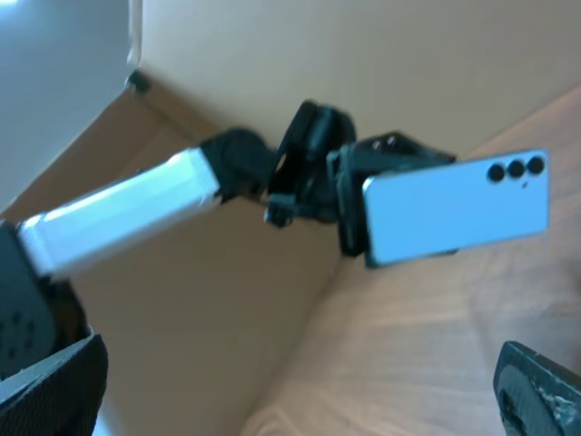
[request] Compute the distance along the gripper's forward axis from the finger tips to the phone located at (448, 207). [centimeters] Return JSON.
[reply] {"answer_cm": 20.8}
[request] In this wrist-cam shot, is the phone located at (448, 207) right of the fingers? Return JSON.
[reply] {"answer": true}
